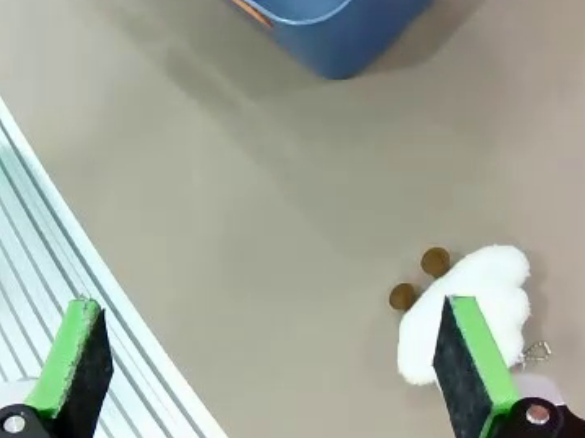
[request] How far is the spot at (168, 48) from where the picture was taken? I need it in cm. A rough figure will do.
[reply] Maybe 53 cm.
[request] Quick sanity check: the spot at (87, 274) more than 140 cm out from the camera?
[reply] no
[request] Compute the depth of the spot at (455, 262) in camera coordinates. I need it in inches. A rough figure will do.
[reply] It's 16 in away.
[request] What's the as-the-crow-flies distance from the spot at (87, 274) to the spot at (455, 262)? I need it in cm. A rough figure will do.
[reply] 44 cm
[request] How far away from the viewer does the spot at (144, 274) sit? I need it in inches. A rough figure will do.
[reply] Approximately 19 in.
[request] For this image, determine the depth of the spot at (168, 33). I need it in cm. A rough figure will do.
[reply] Around 53 cm.
